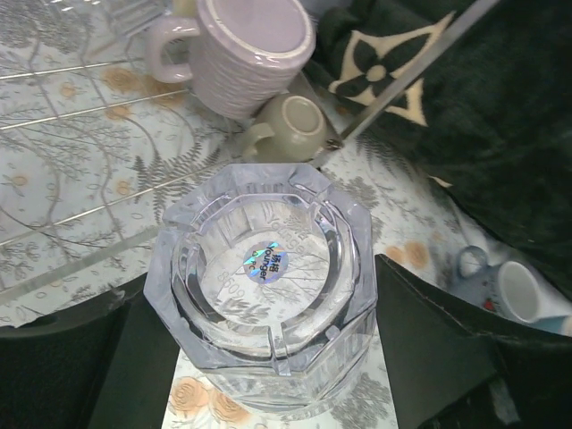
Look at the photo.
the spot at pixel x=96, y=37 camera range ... 0.36 m.
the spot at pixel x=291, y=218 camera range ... 0.10 m.
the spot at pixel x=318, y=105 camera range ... 0.35 m.
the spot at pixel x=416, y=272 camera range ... 0.45 m.
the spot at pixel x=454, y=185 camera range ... 0.44 m.
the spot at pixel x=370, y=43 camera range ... 0.39 m.
